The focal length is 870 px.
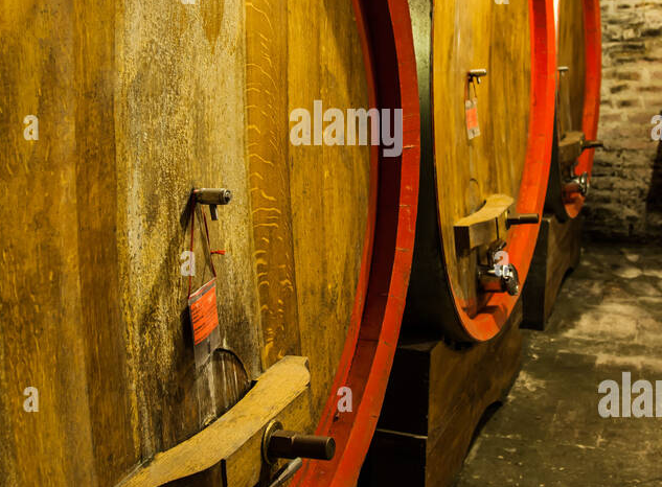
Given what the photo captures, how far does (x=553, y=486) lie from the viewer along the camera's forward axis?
9.02 feet

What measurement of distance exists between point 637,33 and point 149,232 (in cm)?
521

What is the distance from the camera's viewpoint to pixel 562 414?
3.22 m

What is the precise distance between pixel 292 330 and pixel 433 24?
85 centimetres

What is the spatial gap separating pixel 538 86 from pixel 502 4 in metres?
0.54

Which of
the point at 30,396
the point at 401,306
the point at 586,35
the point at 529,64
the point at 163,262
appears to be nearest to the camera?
the point at 30,396

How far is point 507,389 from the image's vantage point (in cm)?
334

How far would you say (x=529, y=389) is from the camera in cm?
345

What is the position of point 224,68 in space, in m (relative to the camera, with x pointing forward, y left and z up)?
(1.10, 0.14, 0.22)

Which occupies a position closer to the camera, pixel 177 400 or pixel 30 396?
pixel 30 396

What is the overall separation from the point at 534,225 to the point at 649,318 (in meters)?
1.78

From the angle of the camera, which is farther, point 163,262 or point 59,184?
point 163,262

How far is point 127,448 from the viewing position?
0.97 meters

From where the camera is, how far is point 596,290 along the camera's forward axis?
4688 millimetres

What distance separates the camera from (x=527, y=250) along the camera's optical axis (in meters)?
2.74

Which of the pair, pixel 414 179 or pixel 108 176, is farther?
pixel 414 179

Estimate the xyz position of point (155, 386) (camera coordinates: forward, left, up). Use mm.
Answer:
(1011, 199, -161)

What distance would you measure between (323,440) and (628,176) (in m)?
4.97

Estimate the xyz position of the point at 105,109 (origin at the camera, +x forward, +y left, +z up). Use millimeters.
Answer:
(888, 230, 138)

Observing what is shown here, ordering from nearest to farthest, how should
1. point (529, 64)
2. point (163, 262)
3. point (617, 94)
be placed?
1. point (163, 262)
2. point (529, 64)
3. point (617, 94)

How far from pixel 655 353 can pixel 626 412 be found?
602 millimetres

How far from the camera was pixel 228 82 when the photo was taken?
1117 millimetres

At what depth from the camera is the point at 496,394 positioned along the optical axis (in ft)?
9.99
